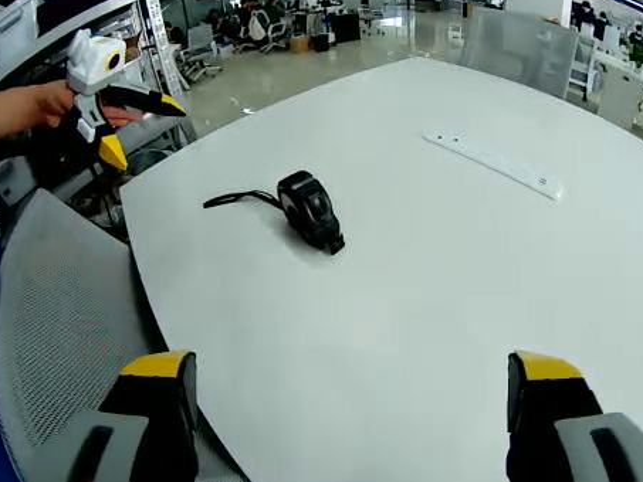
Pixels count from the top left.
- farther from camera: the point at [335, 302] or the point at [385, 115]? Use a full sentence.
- Ranking the point at [335, 302] and the point at [385, 115] by depth, the farther comes out as the point at [385, 115].
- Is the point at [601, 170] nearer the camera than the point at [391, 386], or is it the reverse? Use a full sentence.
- Comparing how far the point at [601, 170] and the point at [391, 386] are from the camera, the nearer is the point at [391, 386].
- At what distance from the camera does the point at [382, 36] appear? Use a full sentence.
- The camera is separated from the point at [382, 36] by 441.5 centimeters.
